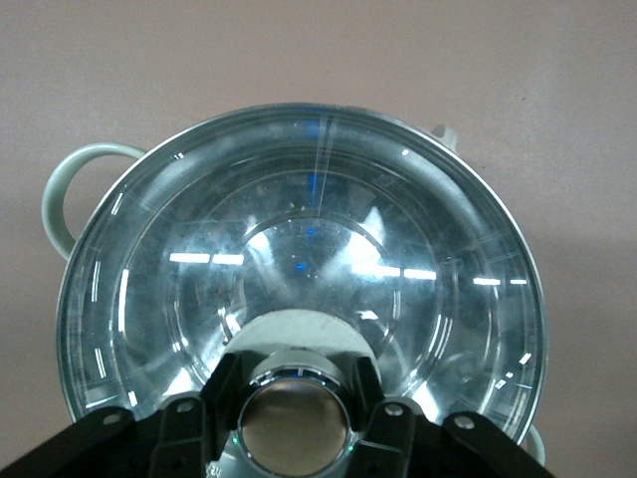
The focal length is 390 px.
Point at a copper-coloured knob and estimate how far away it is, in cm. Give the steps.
Pixel: (296, 427)
Edges: (258, 461), (332, 393)
Apparent span = sqrt((332 - 258)^2 + (461 - 393)^2) = 100 px
Physical span: about 3.7 cm
Distance = focal length * physical span / apparent span = 390 * 3.7 / 100 = 14.4 cm
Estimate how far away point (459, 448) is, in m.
0.101
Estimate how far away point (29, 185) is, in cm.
31.3
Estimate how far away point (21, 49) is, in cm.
29.8
